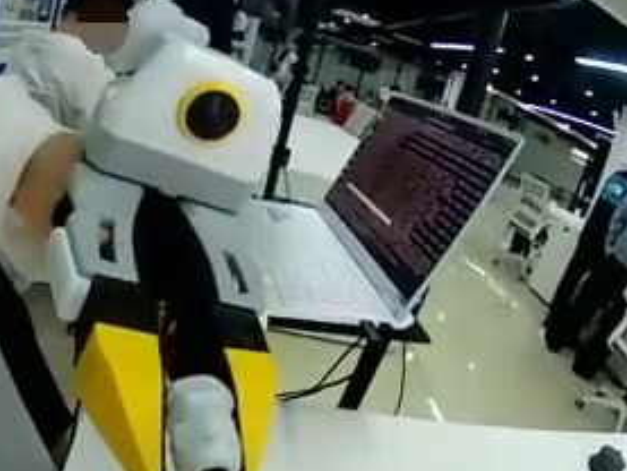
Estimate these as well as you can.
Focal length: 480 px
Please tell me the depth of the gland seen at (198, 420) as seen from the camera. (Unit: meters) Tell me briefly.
The camera is 0.123 m from the gland seen at (198, 420).

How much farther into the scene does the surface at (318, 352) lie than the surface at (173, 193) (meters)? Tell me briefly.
It's 1.886 m farther away.

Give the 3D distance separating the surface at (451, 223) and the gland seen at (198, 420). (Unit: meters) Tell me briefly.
My estimate is 0.445 m.

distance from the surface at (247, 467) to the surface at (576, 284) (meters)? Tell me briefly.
About 3.602 m, straight-line.

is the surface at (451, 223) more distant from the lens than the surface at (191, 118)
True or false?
True.

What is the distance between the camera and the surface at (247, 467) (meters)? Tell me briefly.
Looks like 0.128 m.

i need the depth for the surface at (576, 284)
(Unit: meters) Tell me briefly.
It's 3.133 m away.

